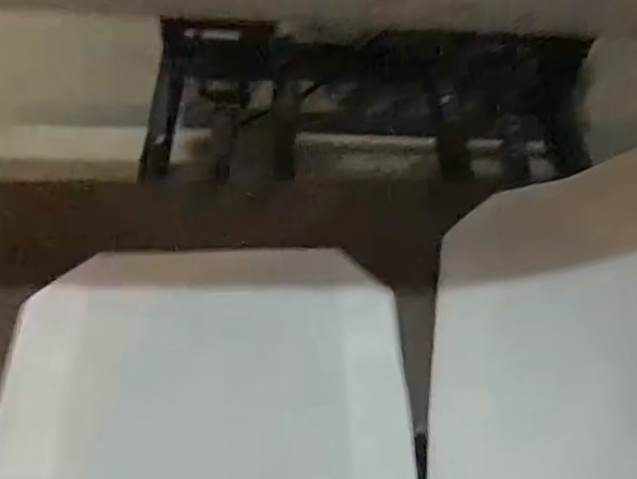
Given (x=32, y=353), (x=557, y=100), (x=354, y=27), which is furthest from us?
(x=354, y=27)

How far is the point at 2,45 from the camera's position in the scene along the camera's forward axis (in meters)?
1.094

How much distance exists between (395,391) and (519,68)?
544mm

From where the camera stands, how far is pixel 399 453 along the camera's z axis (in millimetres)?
499

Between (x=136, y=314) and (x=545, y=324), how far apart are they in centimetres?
35.5

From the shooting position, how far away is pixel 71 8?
111.5 cm

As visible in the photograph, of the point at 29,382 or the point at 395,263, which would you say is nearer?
the point at 29,382

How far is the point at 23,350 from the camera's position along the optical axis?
0.501 meters

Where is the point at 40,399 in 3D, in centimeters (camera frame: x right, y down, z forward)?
(-22.4, 12.9, 49.0)

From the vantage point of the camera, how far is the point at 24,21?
1.096 metres

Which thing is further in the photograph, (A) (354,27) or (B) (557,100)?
(A) (354,27)

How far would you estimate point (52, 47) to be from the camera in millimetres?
1125

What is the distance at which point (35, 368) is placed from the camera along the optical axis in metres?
0.499

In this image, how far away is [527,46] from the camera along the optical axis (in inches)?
33.10

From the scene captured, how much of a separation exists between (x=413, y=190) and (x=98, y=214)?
1.327 feet

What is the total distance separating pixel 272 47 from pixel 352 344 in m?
0.455

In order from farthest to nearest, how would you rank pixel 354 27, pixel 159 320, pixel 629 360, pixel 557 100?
pixel 354 27, pixel 557 100, pixel 159 320, pixel 629 360

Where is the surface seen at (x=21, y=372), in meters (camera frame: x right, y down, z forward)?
(-0.240, 0.107, 0.491)

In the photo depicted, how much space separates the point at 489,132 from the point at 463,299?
41.4 cm

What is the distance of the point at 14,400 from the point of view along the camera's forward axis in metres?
0.479

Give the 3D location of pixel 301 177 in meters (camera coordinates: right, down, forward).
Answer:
(-0.023, -0.085, 0.834)

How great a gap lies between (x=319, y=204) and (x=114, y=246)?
0.272m
